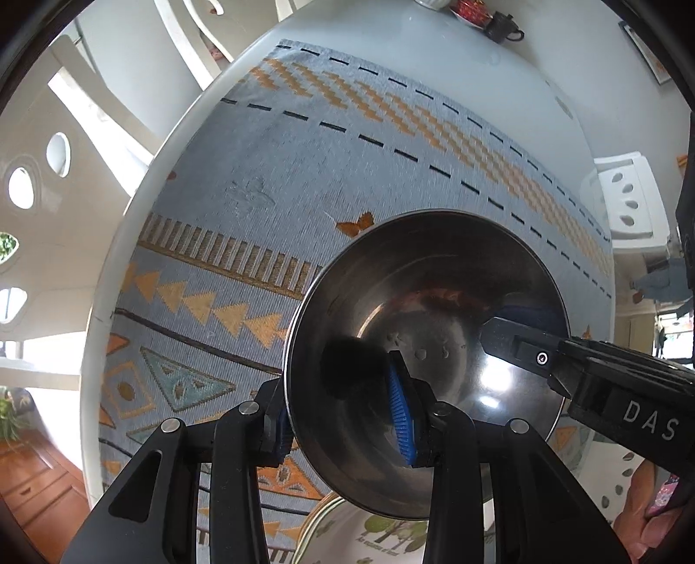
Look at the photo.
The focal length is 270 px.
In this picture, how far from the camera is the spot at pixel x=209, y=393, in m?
0.172 m.
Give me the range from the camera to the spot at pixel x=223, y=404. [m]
It's roughly 0.173 m from the lens.
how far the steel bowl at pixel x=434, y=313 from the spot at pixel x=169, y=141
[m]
Estimated: 0.268 m.
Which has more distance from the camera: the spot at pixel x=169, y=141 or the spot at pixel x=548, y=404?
I'd go with the spot at pixel x=169, y=141.
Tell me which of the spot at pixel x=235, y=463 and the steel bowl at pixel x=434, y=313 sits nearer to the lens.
The nearer one is the spot at pixel x=235, y=463.
